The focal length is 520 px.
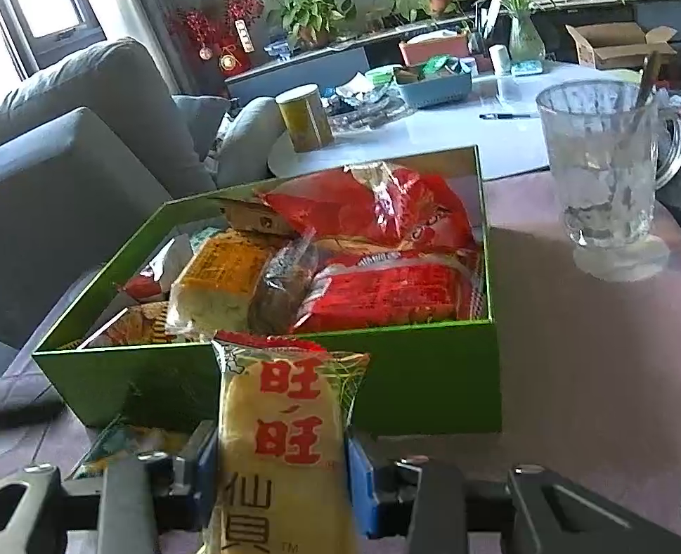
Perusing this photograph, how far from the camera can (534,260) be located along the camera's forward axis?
0.345m

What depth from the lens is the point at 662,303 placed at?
0.894 ft

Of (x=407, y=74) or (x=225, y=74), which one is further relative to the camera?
(x=225, y=74)

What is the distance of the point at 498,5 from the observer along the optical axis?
112.1 centimetres

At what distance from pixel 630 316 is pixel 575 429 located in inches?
3.54

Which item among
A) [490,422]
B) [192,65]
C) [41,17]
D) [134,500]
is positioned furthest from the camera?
[192,65]

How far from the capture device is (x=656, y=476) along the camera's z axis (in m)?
0.189

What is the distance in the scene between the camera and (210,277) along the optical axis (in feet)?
0.923

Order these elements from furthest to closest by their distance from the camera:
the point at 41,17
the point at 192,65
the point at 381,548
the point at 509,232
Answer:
the point at 192,65
the point at 41,17
the point at 509,232
the point at 381,548

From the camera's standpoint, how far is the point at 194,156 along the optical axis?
0.749 m

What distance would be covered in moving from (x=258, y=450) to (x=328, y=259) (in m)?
0.199

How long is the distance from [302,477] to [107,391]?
0.220 metres

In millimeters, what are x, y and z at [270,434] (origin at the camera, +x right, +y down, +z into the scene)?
(-17, 39, 126)

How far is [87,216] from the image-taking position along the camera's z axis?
1.991 ft

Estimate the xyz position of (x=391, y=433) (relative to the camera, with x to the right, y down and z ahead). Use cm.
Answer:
(2.6, 7.8, 25.4)

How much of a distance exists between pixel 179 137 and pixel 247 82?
69.91 inches

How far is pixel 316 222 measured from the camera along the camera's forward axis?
1.075ft

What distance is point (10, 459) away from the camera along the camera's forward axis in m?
0.311

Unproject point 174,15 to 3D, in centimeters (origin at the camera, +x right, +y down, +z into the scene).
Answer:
(-76.5, -128.0, 221.4)

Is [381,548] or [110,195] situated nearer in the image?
[381,548]

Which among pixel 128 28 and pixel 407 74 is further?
pixel 128 28

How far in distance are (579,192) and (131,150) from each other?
56.4 centimetres

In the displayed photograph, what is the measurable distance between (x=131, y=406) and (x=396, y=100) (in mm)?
951
